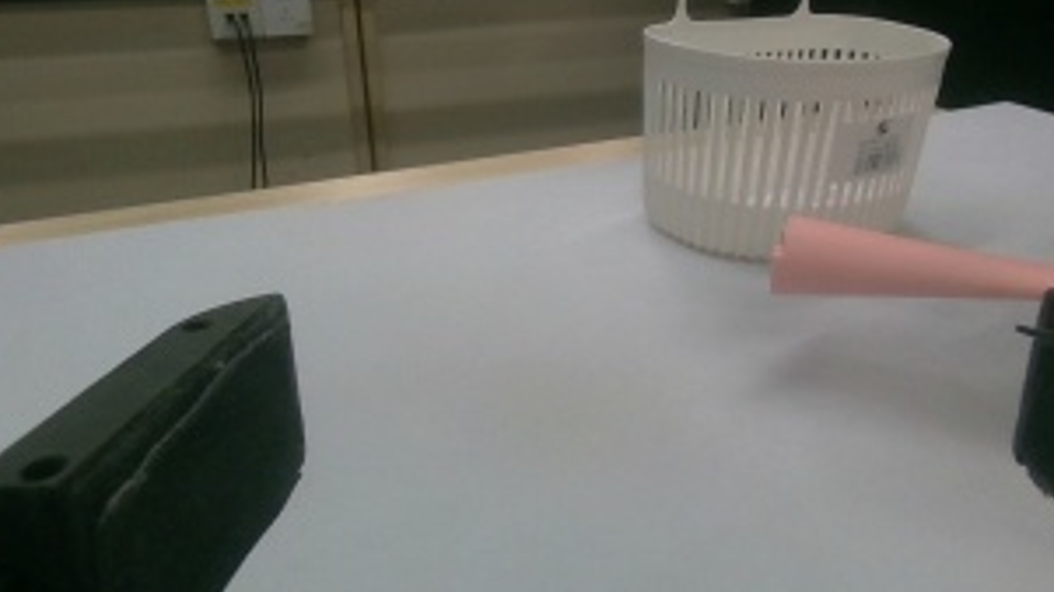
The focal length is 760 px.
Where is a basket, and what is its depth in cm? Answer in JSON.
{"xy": [789, 99], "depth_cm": 33.3}
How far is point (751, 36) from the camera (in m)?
0.430
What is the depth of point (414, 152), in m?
1.584
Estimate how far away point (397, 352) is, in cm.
29.9
